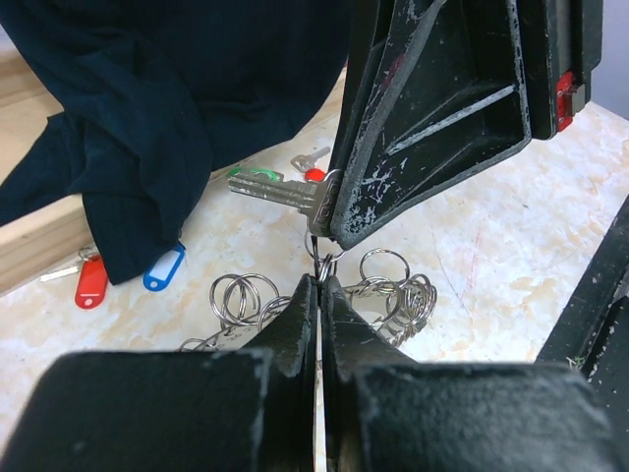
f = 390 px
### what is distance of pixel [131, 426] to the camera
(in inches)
1.2 in.

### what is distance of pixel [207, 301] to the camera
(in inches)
12.9 in.

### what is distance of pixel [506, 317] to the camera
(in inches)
13.9 in.

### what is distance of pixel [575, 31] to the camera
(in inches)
4.6 in.

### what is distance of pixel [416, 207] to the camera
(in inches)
16.3 in.

